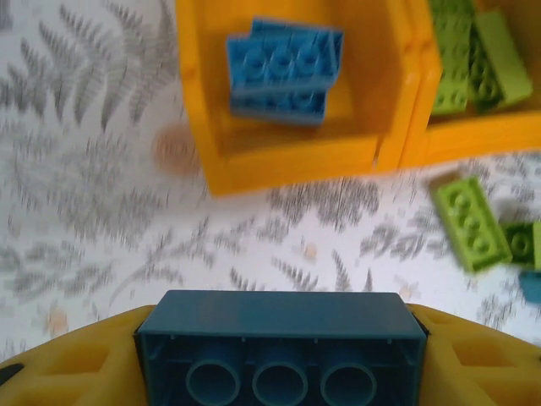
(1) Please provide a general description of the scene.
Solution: Toy building bricks are arranged on and above a white surface printed with grey plant motifs. Two orange-yellow bins stand at the top, one containing blue bricks and the other containing green bricks. More bricks lie at the right, and a yellow gripper is visible at the bottom with a brick between its fingers.
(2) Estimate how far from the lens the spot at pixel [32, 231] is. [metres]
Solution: 0.221 metres
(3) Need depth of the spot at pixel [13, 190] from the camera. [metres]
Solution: 0.223 metres
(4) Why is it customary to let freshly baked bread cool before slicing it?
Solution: Cooling allows the crumb to set, so that the bread slices cleanly without becoming gummy.
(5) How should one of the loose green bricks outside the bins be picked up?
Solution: It should be grasped gently by its opposite sides, with care taken not to disturb the neighbouring pieces.
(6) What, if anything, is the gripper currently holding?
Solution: The gripper is holding a dark blue toy brick with its hollow underside facing the camera.
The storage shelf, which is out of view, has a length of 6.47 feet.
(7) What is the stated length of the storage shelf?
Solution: 6.47 feet
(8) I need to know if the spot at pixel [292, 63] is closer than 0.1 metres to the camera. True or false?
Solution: false
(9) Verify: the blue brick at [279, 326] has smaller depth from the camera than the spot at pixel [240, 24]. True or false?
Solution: true
